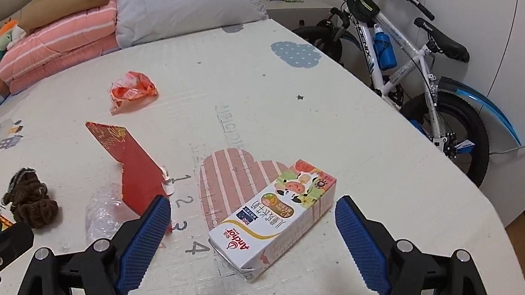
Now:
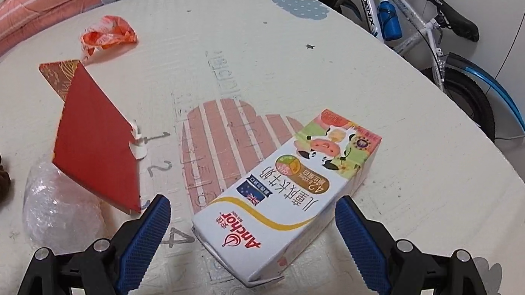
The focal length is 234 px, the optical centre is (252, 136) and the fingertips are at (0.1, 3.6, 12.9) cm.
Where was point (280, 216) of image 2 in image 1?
[261, 231]
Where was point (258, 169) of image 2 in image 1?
[251, 202]
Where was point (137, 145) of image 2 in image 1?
[166, 185]
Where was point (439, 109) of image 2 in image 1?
[409, 145]
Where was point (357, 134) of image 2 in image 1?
[318, 177]
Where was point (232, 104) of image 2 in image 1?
[236, 152]
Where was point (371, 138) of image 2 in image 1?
[328, 180]
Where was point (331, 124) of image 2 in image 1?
[301, 170]
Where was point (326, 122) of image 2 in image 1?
[298, 169]
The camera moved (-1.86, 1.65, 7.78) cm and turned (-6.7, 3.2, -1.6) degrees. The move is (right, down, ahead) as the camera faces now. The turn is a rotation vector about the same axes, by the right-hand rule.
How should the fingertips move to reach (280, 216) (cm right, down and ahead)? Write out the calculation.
Match in image 1: (261, 231)
Lens distortion: small
With the camera's turn undone = (261, 231) rotated by (6.7, -3.2, 1.6) degrees = (246, 200)
Shift in x = 246 − 280 = -34 px
Pixels from centre = 246 − 252 = -6 px
Depth = (focal length × move right − pixels from centre × move ahead) / shift = (234 × (-1.86) − (-6) × 7.78) / (-34) = (-435.24 − (-46.68)) / (-34) = -388.56 / (-34) = 11.4 cm
Right of the camera ≈ 1.4 cm
Down from the camera ≈ 4.1 cm
From the fingertips = (right, down, depth) − fingertips = (1.4, 4.1, 11.4) − (0.1, 3.6, 12.9) = (1.3, 0.5, -1.5) cm
Is that point where the fingertips would close? yes
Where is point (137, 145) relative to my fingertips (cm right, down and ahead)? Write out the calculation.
Match in image 1: (166, 185)
Lens distortion: too large to triangulate
Depth by eye ≈ 18.9 cm
Right of the camera ≈ -10.3 cm
Down from the camera ≈ 0.8 cm
From the fingertips = (right, down, depth) − fingertips = (-10.3, 0.8, 18.9) − (0.1, 3.6, 12.9) = (-10.4, -2.8, 6.0) cm
Is that point where the fingertips would close? no
